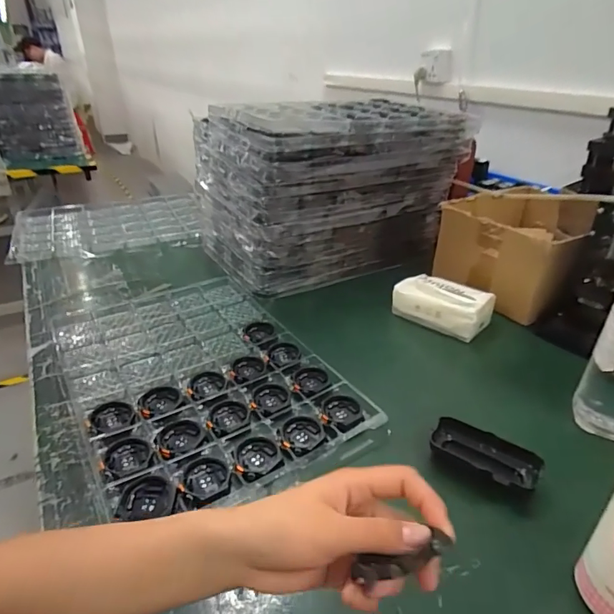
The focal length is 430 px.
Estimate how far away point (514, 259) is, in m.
0.756
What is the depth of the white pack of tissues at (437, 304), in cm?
71.5
